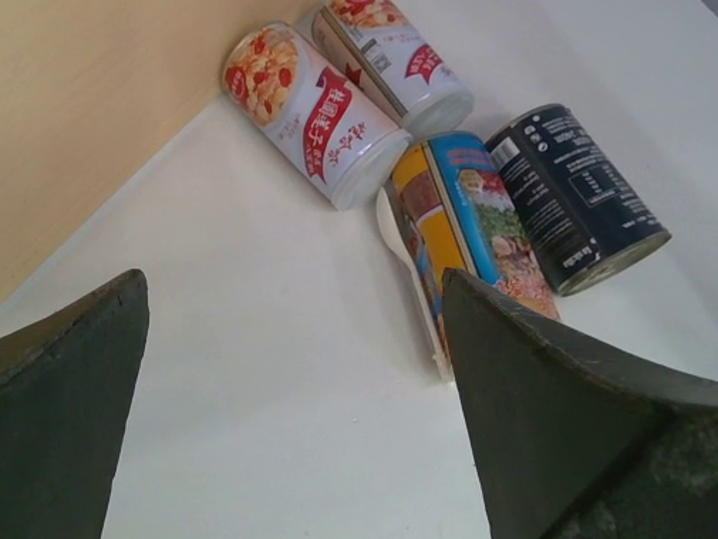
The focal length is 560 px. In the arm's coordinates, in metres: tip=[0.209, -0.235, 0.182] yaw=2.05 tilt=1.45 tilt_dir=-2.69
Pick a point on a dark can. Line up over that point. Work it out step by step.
Dark can: pixel (589, 226)
Spot straight below the gripper: (231, 426)
Offset right in the image ≈ 0.198 m
Offset up in the image ≈ 0.106 m
Image right, in the arm's axes = (cos(yaw), sin(yaw)) = (cos(2.05), sin(2.05)) = (-0.461, 0.887)
Image up, in the arm's axes = (-sin(yaw), cos(yaw)) = (-0.887, -0.461)
Move = offset right × image right + offset up × image up = 0.198 × (-0.461, 0.887) + 0.106 × (-0.887, -0.461) = (-0.185, 0.127) m
New position = tip + move = (0.209, -0.235) + (-0.185, 0.127) = (0.024, -0.108) m
Distance to move = √((-0.185)² + 0.127²) = 0.224 m
Lined up already (within 0.02 m)? 0.224 ≥ 0.02, so no
